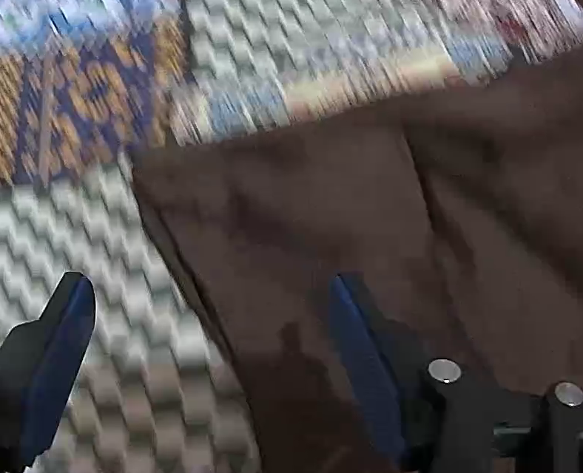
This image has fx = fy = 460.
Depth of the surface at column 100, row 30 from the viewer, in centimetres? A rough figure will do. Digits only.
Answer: 30
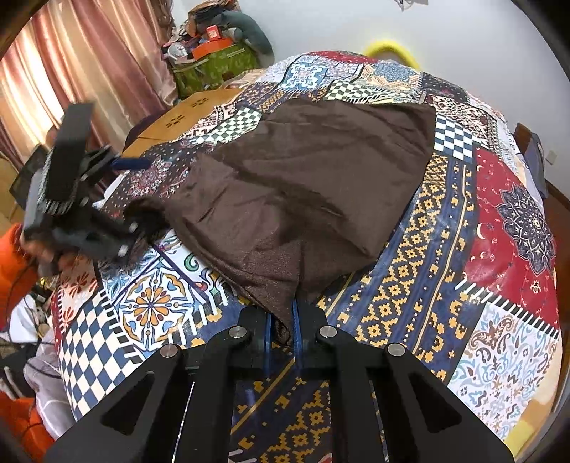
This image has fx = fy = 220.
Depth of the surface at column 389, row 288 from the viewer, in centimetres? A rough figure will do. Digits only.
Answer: 15
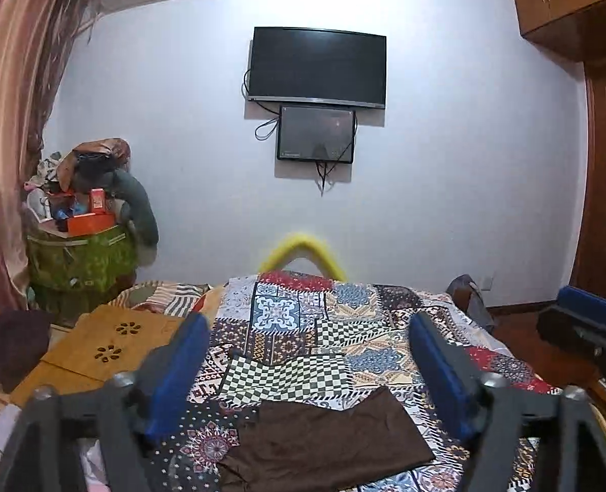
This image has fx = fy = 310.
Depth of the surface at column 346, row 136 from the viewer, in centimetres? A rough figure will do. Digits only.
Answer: 154
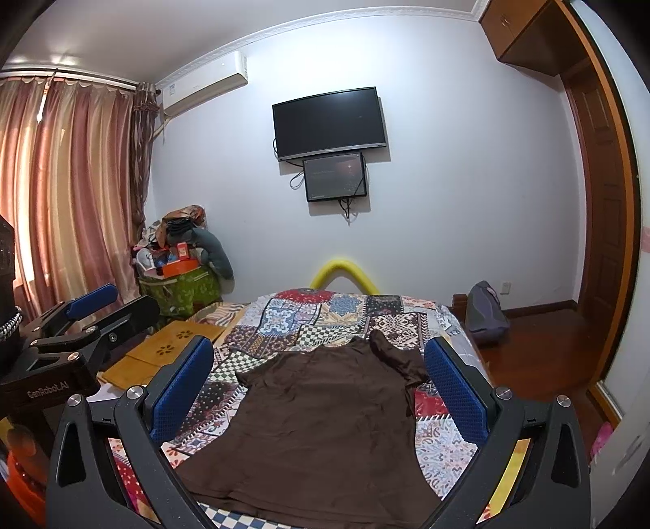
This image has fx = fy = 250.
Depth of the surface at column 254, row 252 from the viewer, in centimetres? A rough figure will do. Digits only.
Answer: 188
